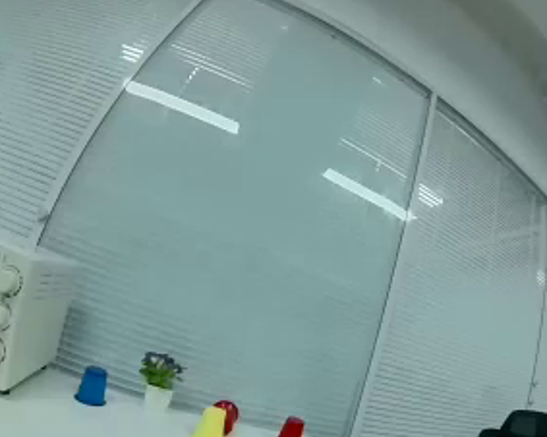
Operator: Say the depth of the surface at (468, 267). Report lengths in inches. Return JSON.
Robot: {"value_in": 42.8}
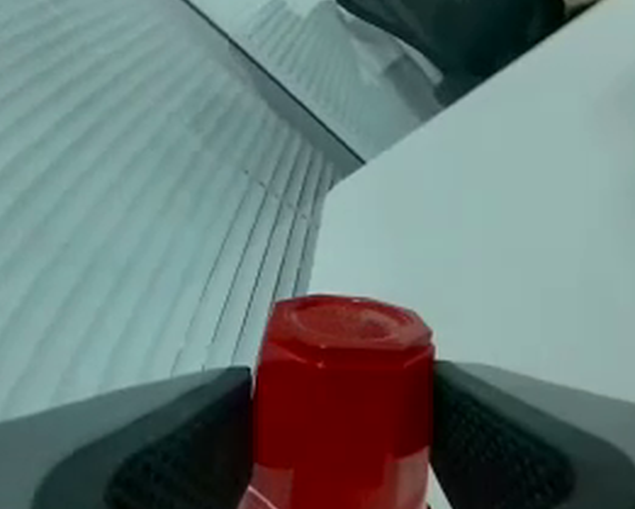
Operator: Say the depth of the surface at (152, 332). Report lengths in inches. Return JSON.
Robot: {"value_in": 10.3}
